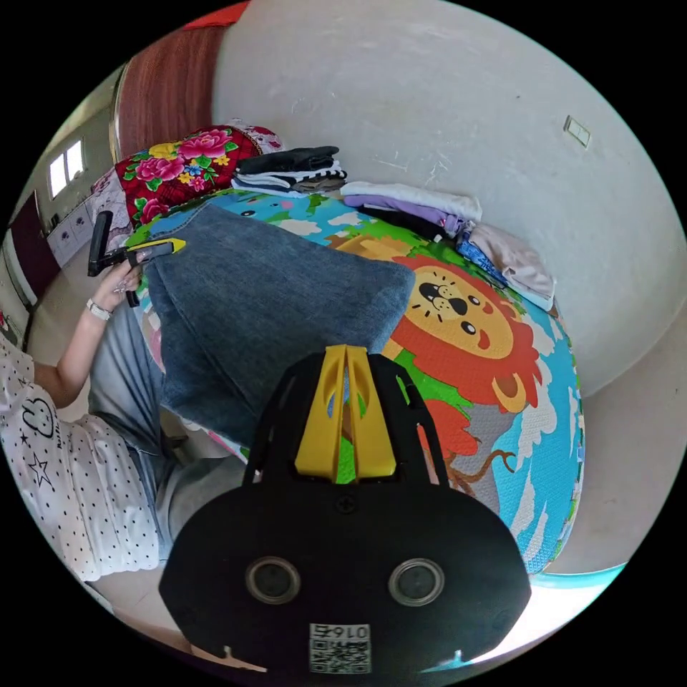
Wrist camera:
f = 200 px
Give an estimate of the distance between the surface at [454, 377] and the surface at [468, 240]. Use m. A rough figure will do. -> 0.47 m
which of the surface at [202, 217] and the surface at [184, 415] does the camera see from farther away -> the surface at [202, 217]
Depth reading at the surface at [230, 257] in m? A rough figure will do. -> 0.32 m
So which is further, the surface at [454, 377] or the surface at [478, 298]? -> the surface at [478, 298]
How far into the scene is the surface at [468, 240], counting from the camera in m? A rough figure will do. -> 0.48 m
